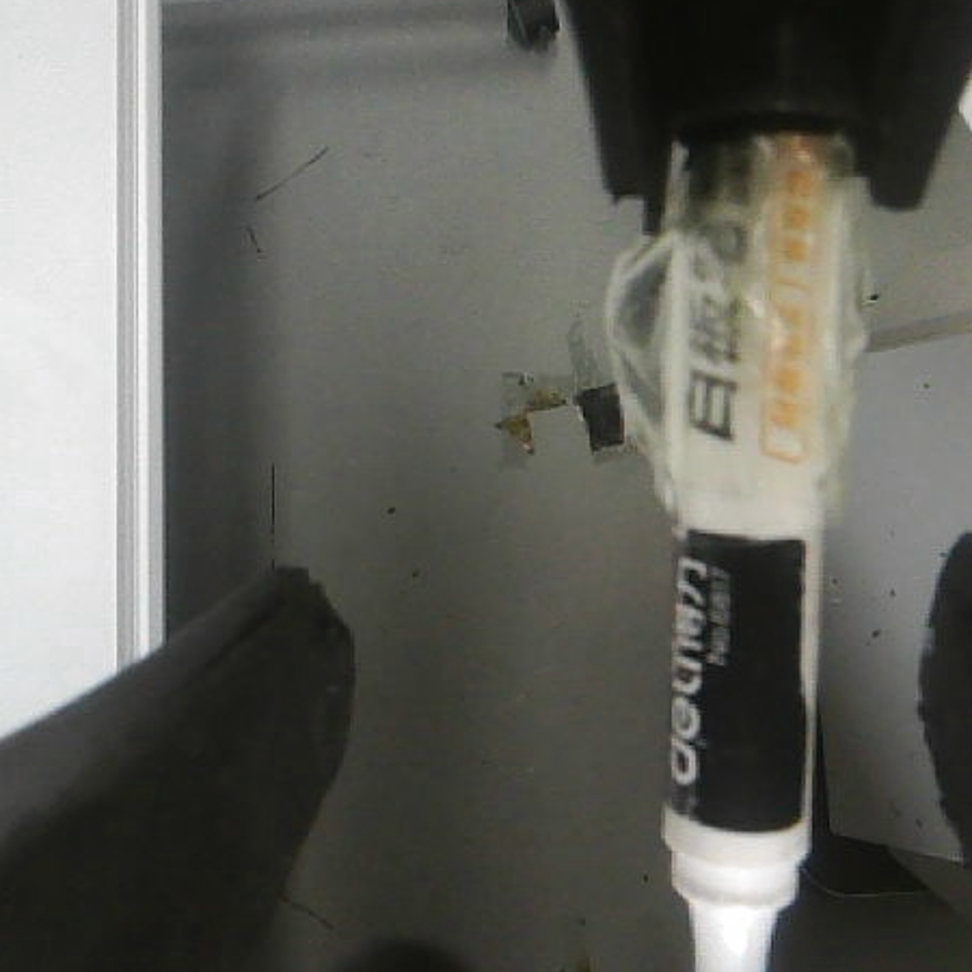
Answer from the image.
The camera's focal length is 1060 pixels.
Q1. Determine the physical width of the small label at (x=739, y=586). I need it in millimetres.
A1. A gripper closing on the small label at (x=739, y=586) needs an opening of about 13 millimetres.

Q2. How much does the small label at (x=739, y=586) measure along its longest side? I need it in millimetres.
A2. The estimate for the length of the small label at (x=739, y=586) is 28 millimetres.

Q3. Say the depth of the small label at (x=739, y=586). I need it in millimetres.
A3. The small label at (x=739, y=586) has a depth from the camera of 104 millimetres.

